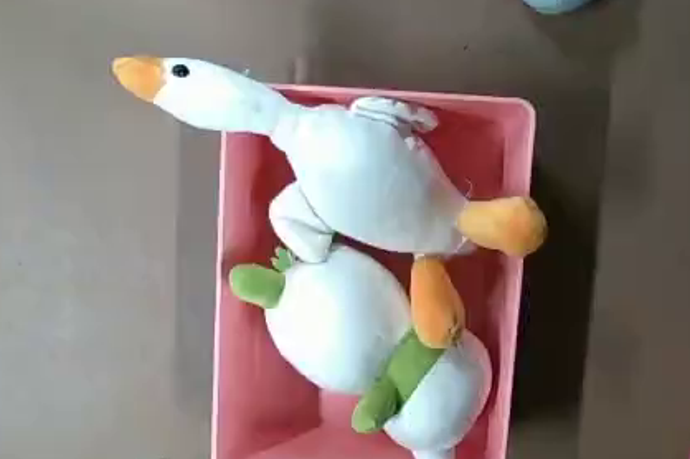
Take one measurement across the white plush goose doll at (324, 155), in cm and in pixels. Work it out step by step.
True size ≈ 12.9 cm
Edge pixels: (271, 217), (375, 97)
Apparent size = √((375 - 271)² + (217 - 97)²) = 159 px
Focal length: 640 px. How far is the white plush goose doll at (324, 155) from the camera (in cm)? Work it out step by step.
Depth = focal length × true size / apparent size = 640 × 12.9 / 159 = 51.9 cm
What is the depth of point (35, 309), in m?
0.624
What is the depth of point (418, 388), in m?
0.508
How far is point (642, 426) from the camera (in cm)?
61.2
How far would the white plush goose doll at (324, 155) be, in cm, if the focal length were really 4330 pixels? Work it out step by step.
Depth = focal length × true size / apparent size = 4330 × 12.9 / 159 = 351.3 cm
